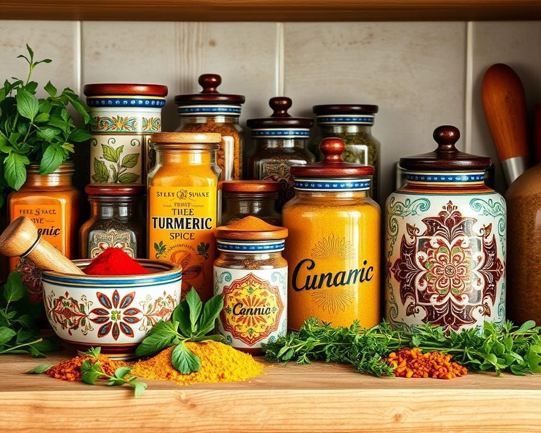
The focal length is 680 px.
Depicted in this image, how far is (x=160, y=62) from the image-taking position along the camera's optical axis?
1188 mm

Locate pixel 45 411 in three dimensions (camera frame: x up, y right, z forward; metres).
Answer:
(-0.22, -0.25, 0.76)

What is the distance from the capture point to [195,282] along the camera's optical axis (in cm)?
98

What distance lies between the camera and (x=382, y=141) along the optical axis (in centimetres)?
121

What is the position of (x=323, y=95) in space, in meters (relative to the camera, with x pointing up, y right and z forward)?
(0.21, 0.09, 1.20)

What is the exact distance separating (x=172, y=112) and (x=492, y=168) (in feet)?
1.86

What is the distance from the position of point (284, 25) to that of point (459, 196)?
1.52 ft

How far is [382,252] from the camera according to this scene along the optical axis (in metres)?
1.07

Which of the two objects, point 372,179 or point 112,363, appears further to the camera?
point 372,179

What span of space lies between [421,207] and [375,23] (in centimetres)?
41

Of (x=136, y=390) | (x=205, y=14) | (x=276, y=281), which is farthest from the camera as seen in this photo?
(x=205, y=14)

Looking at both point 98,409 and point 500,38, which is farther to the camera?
point 500,38

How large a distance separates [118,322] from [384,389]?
335 mm

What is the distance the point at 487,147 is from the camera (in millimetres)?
1210

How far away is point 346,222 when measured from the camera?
94 cm

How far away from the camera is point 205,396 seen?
2.50 feet

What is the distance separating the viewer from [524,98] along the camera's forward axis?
1160mm

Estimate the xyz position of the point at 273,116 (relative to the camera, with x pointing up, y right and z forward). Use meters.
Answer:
(0.16, 0.01, 1.11)

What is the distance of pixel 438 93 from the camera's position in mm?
1198

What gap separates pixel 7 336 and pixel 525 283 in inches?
29.3

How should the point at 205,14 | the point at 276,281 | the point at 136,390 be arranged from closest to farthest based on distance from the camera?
the point at 136,390, the point at 276,281, the point at 205,14

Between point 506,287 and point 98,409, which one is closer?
point 98,409

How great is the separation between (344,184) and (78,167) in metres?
0.49
